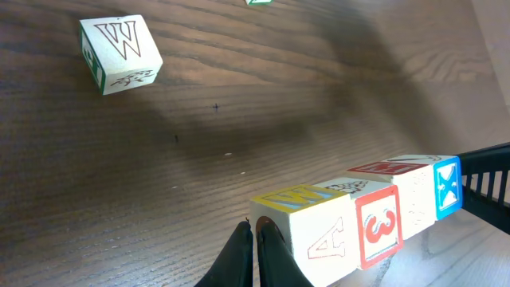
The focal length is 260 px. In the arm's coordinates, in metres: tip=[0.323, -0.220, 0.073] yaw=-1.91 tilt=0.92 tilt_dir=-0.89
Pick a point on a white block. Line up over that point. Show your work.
White block: pixel (119, 49)
Spot straight below the gripper: (180, 229)
Offset right in the image ≈ -0.051 m
Offset up in the image ≈ 0.088 m
Image right, in the arm's axes = (cos(yaw), sin(yaw)) = (cos(-1.91), sin(-1.91)) = (-0.333, -0.943)
Image up, in the arm's axes = (-sin(yaw), cos(yaw)) = (0.943, -0.333)
Move = offset right * image right + offset up * image up = -0.051 * (-0.333, -0.943) + 0.088 * (0.943, -0.333) = (0.100, 0.019) m
Goal = tip + move = (0.323, -0.220) + (0.100, 0.019) = (0.423, -0.201) m
Length of the move = sqrt(0.100^2 + 0.019^2) = 0.102 m
Lined up before moving (within 0.02 m)? 0.102 >= 0.02, so no
